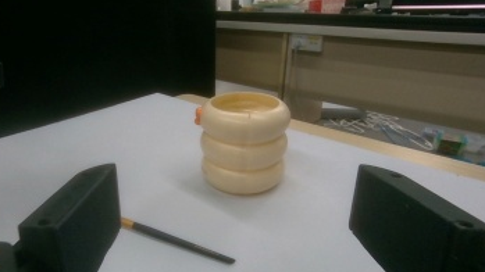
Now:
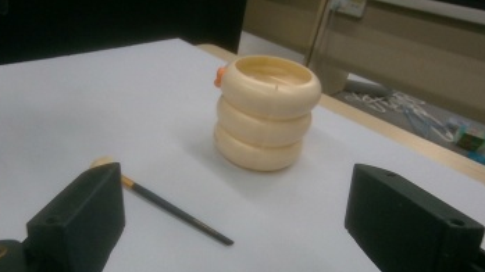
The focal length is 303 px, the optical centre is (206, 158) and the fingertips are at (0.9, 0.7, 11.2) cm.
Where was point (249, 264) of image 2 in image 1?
out of view
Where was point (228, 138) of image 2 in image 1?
[215, 168]
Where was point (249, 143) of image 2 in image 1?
[234, 170]
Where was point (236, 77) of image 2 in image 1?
[213, 112]
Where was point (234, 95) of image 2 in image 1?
[213, 128]
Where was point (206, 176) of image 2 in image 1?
[200, 207]
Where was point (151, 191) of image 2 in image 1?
[149, 227]
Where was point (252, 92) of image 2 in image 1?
[228, 123]
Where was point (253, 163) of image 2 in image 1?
[241, 187]
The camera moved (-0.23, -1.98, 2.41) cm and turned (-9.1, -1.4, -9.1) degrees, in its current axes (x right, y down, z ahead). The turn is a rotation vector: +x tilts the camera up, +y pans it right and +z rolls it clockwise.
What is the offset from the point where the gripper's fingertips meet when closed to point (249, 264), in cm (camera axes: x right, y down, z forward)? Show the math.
Match in image 1: out of view, so can't triangulate
Depth ≈ 24.2 cm
Right of the camera = (x − centre x) × depth ÷ focal length = (249 − 206) × 24.2 ÷ 303 = 3.4 cm
Down from the camera = (y − centre y) × depth ÷ focal length = (264 − 158) × 24.2 ÷ 303 = 8.5 cm
Offset = (right, down, depth) − fingertips = (3.4, 8.5, 24.2) − (0.9, 0.7, 11.2) = (2.5, 7.8, 13.0) cm
Is that point where the fingertips would close? no
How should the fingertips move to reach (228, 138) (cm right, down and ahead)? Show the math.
Match in image 1: (215, 168)
Lens distortion: small
With the camera's turn undone = (215, 168) rotated by (9.1, 1.4, 9.1) degrees = (225, 122)
Disparity in y = 122 − 138 = -16 px
Pixels from centre = 122 − 158 = -36 px
Depth = (focal length × move down − pixels from centre × move ahead) ÷ disparity = (303 × (-1.98) − (-36) × 2.41) ÷ (-16) = (-599.94 − (-86.76)) ÷ (-16) = -513.18 ÷ (-16) = 32.1 cm
Right of the camera = (x − centre x) × depth ÷ focal length = (228 − 206) × 32.1 ÷ 303 = 2.3 cm
Down from the camera = (y − centre y) × depth ÷ focal length = (138 − 158) × 32.1 ÷ 303 = -2.1 cm
Offset = (right, down, depth) − fingertips = (2.3, -2.1, 32.1) − (0.9, 0.7, 11.2) = (1.4, -2.8, 20.9) cm
Is that point where the fingertips would close? no
